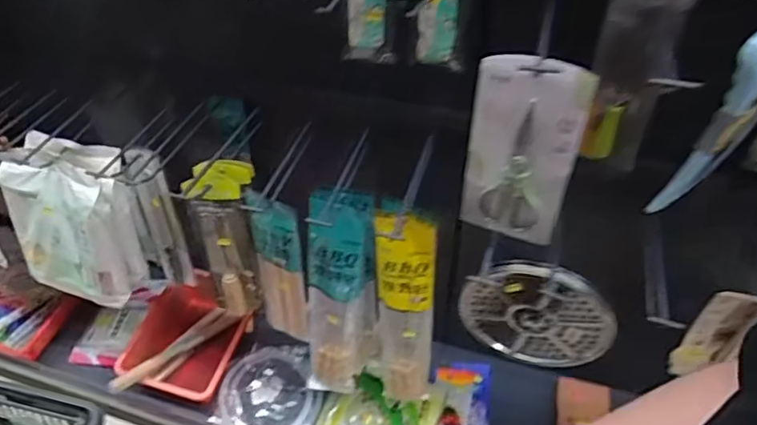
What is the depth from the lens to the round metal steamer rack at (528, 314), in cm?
89.3
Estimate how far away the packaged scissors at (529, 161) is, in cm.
70.5
